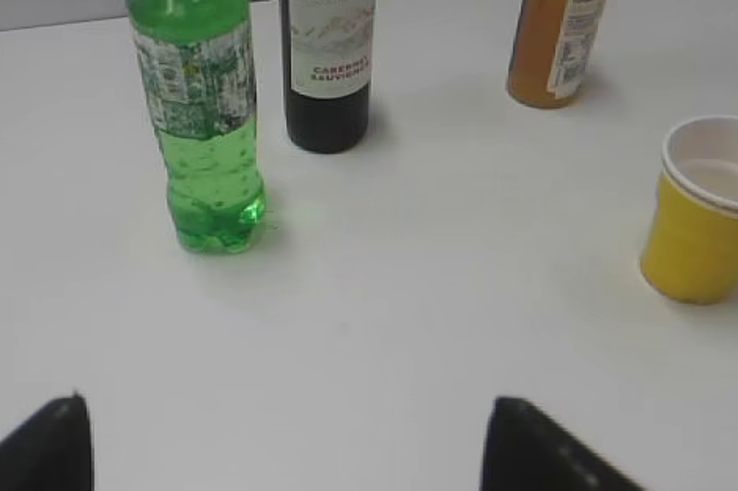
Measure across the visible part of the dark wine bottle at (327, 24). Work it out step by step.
Real span ≈ 5.6 cm
Edges: (282, 24), (372, 24)
Apparent span = 372 - 282 = 90 px
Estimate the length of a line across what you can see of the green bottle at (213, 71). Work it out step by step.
Real span ≈ 5.8 cm
Edges: (141, 77), (253, 69)
Apparent span = sqrt((253 - 141)^2 + (77 - 69)^2) = 112 px
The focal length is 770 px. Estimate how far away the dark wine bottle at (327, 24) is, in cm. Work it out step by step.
Distance = focal length * real span / apparent span = 770 * 5.6 / 90 = 47.9 cm
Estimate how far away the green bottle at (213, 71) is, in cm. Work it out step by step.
Distance = focal length * real span / apparent span = 770 * 5.8 / 112 = 39.9 cm
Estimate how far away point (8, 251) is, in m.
0.507
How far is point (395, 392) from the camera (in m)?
0.422
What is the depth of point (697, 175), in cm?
43.5
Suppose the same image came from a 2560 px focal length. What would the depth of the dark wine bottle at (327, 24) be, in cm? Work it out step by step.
Distance = focal length * real span / apparent span = 2560 * 5.6 / 90 = 159.3 cm
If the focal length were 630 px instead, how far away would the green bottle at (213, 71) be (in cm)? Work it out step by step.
Distance = focal length * real span / apparent span = 630 * 5.8 / 112 = 32.6 cm
